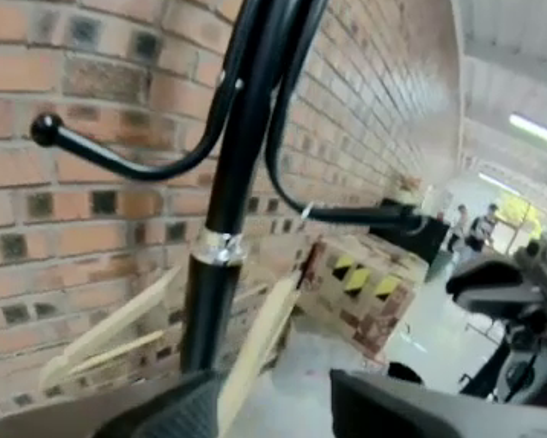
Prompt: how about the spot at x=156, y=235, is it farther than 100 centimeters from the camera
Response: no

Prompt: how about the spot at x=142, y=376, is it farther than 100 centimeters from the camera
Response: no

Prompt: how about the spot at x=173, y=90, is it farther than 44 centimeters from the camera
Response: no

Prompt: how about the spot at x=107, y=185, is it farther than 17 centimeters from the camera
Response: yes

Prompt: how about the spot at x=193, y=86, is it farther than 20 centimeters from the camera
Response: yes

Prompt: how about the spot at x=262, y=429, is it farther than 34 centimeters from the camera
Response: yes

